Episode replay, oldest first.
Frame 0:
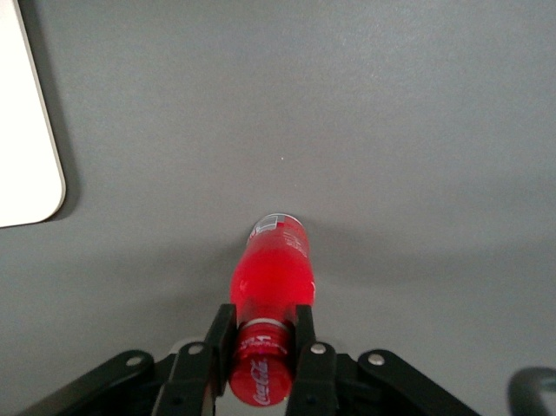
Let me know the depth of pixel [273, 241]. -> 0.208 metres.
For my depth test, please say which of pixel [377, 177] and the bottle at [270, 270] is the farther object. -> Pixel [377, 177].
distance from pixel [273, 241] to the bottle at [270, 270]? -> 0.035 metres.
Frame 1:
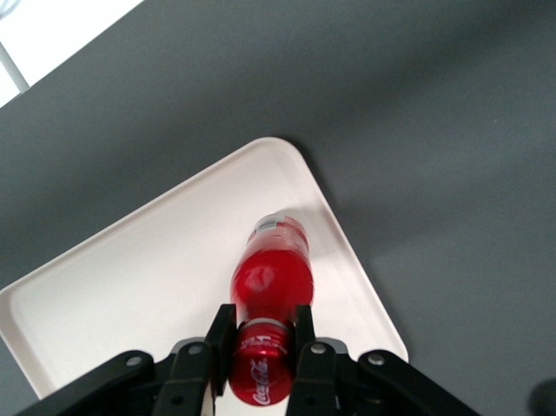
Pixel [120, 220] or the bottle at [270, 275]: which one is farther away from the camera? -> Pixel [120, 220].
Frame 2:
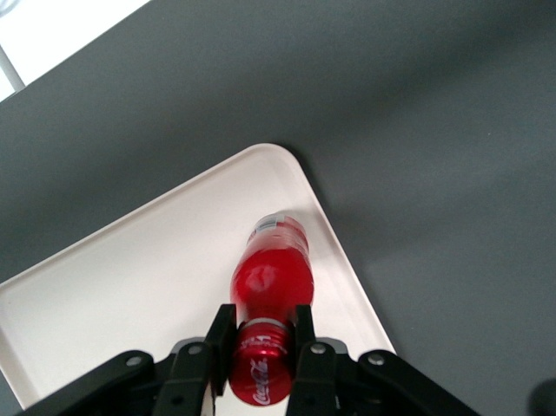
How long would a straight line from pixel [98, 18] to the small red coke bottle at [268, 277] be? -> 0.328 metres.
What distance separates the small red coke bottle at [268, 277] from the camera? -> 0.170 metres.
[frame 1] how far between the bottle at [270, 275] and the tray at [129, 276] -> 0.230 metres.
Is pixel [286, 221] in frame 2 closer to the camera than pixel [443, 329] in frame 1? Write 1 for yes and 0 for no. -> 1
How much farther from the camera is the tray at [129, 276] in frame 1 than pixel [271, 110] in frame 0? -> 0.057 metres.
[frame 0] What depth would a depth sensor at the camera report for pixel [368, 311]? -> 0.317 metres.
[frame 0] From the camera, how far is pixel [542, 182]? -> 0.295 metres.
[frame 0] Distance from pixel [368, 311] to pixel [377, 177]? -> 0.128 metres.
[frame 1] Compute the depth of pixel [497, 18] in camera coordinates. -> 0.278 metres.
